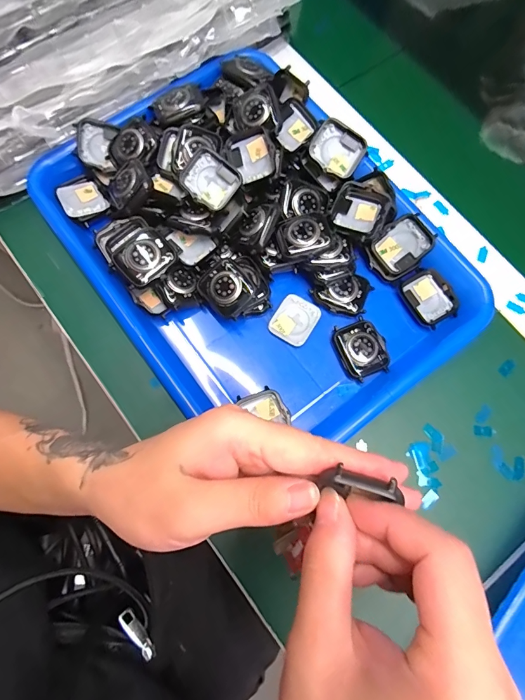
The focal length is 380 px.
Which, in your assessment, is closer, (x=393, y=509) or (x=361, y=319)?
(x=393, y=509)

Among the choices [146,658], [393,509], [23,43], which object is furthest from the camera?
[146,658]

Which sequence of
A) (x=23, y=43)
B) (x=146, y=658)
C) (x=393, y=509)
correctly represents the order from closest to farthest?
(x=393, y=509) → (x=23, y=43) → (x=146, y=658)

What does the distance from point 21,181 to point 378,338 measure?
0.328 meters

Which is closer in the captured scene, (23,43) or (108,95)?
(23,43)

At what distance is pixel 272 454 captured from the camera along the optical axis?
0.173 m

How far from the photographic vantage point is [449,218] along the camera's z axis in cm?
34.9

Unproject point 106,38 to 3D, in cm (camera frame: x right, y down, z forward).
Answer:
(-12.0, -24.0, 29.7)

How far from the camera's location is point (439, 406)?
306mm

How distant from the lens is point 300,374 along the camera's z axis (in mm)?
312

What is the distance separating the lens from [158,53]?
0.317 metres

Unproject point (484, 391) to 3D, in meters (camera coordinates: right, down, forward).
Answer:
(0.181, 0.034, 0.313)

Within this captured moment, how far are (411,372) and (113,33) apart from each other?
0.345 metres

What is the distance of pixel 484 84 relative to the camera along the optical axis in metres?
0.747

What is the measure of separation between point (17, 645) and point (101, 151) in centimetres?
38.5

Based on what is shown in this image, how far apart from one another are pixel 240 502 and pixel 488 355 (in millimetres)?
254

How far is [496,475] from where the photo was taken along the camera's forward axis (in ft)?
0.970

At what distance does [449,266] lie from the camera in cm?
31.3

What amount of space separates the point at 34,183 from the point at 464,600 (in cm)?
38.9

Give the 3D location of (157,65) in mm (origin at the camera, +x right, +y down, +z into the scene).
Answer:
(-88, -239, 323)

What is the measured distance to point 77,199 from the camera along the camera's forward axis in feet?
1.070

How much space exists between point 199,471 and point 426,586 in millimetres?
99
